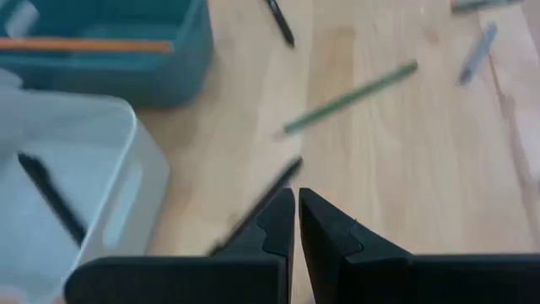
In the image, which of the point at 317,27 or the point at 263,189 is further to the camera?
the point at 317,27

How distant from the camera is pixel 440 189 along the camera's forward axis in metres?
0.229

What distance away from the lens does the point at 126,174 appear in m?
0.190

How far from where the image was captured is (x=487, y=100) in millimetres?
263

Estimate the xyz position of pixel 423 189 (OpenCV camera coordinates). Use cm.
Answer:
(12.8, 3.0, 23.1)

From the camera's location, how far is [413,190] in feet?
0.759

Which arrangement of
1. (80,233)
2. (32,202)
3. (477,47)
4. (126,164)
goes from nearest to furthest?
(126,164), (80,233), (32,202), (477,47)

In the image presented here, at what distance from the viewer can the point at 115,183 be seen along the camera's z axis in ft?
0.583

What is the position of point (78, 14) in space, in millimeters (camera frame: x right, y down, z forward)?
(-237, -171, 330)

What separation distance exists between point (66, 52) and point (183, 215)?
0.263 m

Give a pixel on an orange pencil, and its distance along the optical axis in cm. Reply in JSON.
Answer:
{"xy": [84, 45], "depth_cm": 27.7}

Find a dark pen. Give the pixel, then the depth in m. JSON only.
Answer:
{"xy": [51, 198], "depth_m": 0.252}

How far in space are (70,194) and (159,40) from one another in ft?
0.672

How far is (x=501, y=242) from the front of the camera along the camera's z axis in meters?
0.208

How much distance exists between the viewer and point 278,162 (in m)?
0.254

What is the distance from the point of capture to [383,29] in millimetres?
316

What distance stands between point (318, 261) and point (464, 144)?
23.4 cm

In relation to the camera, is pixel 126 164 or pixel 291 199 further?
pixel 126 164

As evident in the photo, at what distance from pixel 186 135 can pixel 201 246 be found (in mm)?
111
